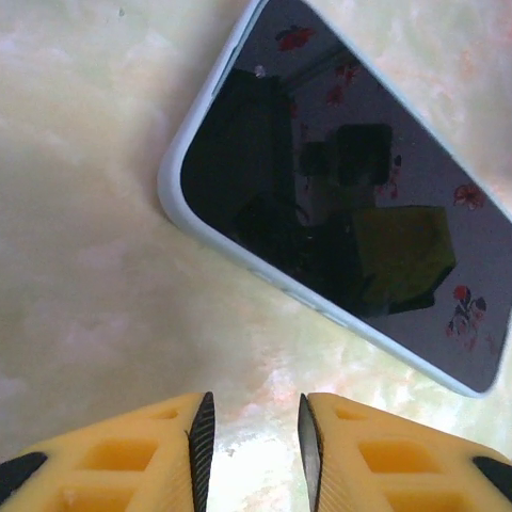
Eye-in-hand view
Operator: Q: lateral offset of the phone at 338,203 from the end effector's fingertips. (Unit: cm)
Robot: 2 centimetres right.
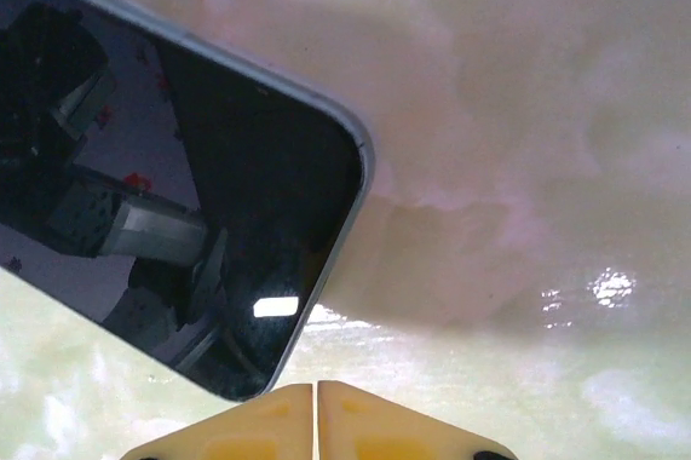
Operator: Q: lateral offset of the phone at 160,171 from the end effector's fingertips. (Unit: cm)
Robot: 3 centimetres left.
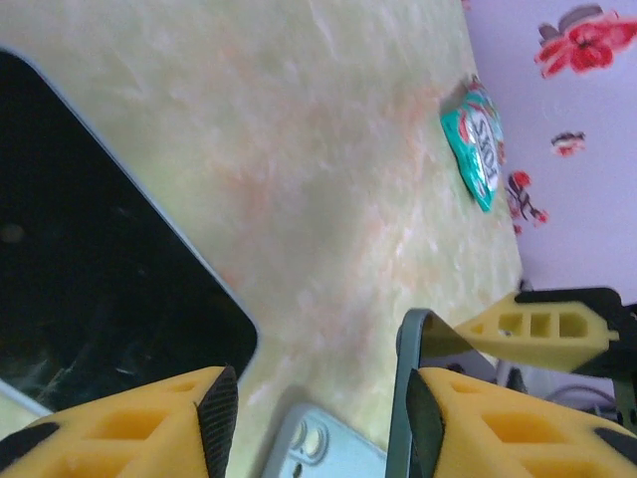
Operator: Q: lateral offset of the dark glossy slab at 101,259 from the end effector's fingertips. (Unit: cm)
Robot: 8 centimetres left.
